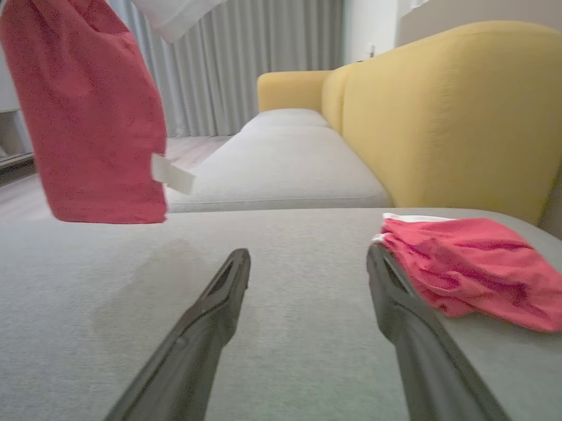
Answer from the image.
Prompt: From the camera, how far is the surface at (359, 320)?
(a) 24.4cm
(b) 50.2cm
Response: a

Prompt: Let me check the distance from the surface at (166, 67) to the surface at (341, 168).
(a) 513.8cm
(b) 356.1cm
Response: b

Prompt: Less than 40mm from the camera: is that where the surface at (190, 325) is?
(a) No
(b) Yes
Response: a

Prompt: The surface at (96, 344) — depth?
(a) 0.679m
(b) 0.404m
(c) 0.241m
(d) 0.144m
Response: c

